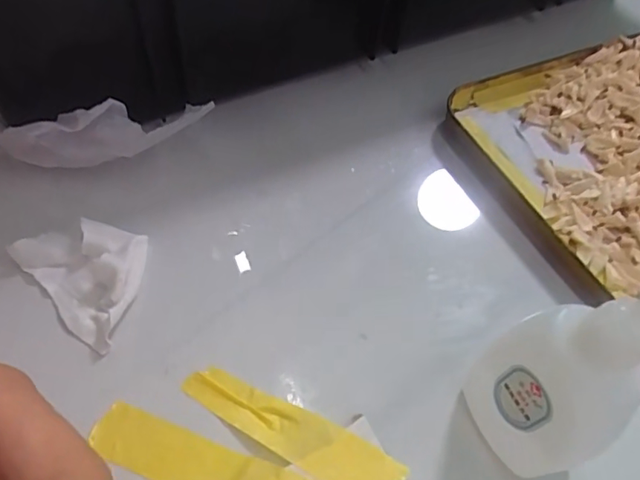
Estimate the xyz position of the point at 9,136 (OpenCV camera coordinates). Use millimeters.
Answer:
(-144, -48, 229)

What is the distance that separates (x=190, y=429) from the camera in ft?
0.611

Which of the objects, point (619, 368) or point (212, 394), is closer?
point (619, 368)

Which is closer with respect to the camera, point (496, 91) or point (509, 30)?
point (496, 91)

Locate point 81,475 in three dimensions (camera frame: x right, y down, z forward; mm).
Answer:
(-59, 58, 122)

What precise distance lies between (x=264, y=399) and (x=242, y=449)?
19 millimetres

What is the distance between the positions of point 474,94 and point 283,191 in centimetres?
12.2

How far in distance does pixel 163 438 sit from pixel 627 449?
0.164m

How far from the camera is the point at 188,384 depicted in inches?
7.65

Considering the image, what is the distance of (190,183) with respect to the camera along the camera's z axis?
254 millimetres

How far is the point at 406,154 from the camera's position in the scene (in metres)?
0.276

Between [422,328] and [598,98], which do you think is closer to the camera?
[422,328]

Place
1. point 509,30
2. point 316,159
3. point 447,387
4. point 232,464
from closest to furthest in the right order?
point 232,464 < point 447,387 < point 316,159 < point 509,30

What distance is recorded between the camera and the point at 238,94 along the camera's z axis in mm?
290

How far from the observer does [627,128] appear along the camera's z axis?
0.278 meters

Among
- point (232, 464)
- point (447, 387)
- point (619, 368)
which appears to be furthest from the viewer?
point (447, 387)

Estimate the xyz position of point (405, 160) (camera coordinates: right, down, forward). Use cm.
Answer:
(4.4, -4.2, 27.3)

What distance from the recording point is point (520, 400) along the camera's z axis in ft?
0.553

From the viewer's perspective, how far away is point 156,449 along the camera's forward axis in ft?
0.594

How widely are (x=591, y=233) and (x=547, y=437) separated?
0.111 metres

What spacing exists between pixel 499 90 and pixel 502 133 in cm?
3.5

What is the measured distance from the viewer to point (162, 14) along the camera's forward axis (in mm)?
220

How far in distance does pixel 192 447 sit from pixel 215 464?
11 mm
